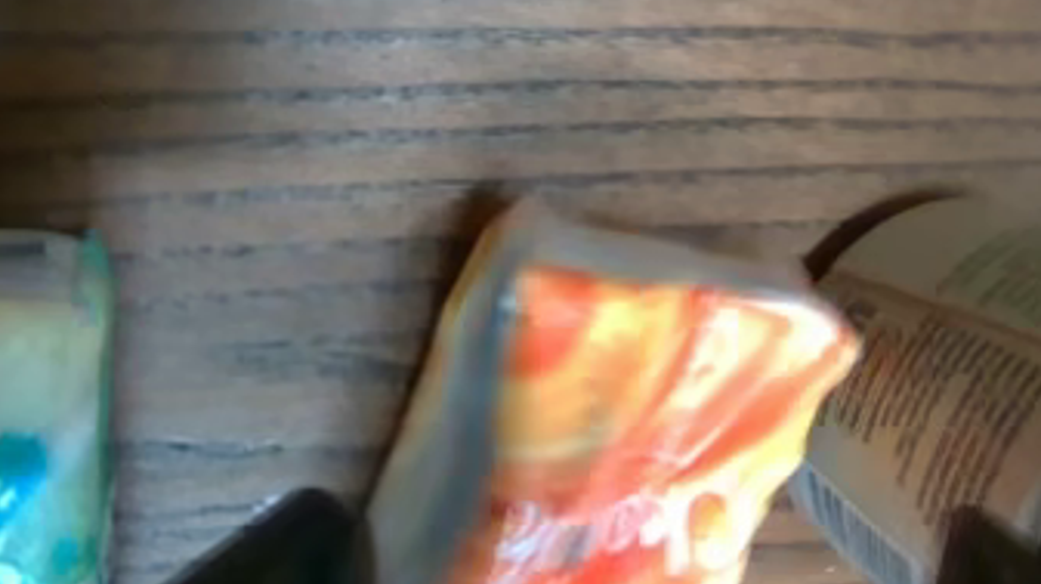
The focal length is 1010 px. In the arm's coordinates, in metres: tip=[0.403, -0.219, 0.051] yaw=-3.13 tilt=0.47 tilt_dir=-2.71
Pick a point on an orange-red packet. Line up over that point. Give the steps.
Orange-red packet: pixel (634, 363)
Spot straight below the gripper: (536, 419)
Offset right in the picture: about 0.013 m
Offset up in the picture: about 0.004 m
Picture right, in the arm's axes = (cos(yaw), sin(yaw)) = (cos(-3.13), sin(-3.13)) = (-1.000, -0.012)
Picture up, in the arm's axes = (-sin(yaw), cos(yaw)) = (0.012, -1.000)
Move = offset right * picture right + offset up * picture up = 0.013 * (-1.000, -0.012) + 0.004 * (0.012, -1.000) = (-0.013, -0.004) m
Goal = tip + move = (0.403, -0.219) + (-0.013, -0.004) = (0.390, -0.223) m
Distance to move = sqrt((-0.013)^2 + (-0.004)^2) = 0.014 m
Lined up to begin with (within 0.02 m)? 0.014 < 0.02, so yes
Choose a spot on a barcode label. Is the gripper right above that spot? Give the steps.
Barcode label: pixel (847, 529)
Spot straight below the gripper: (536, 419)
Offset right in the picture: about 0.048 m
Offset up in the picture: about -0.030 m
Picture right, in the arm's axes = (cos(yaw), sin(yaw)) = (cos(-3.13), sin(-3.13)) = (-1.000, -0.012)
Picture up, in the arm's axes = (-sin(yaw), cos(yaw)) = (0.012, -1.000)
Move = offset right * picture right + offset up * picture up = 0.048 * (-1.000, -0.012) + (-0.030) * (0.012, -1.000) = (-0.048, 0.029) m
Goal = tip + move = (0.403, -0.219) + (-0.048, 0.029) = (0.355, -0.190) m
Distance to move = sqrt((-0.048)^2 + 0.029^2) = 0.056 m
Lined up (within 0.02 m)? 0.056 >= 0.02, so no
